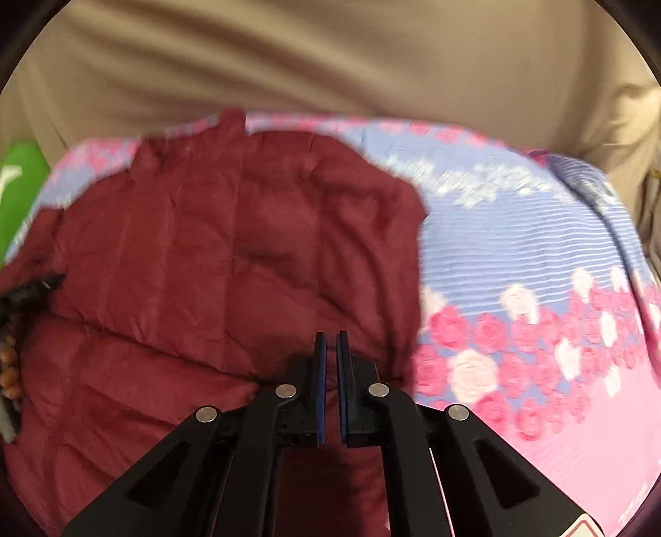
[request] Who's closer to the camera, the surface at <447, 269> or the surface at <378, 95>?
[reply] The surface at <447, 269>.
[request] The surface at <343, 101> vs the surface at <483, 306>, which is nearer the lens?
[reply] The surface at <483, 306>.
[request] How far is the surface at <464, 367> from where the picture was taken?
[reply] About 146 mm.
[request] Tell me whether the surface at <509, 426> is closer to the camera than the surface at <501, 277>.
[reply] Yes.
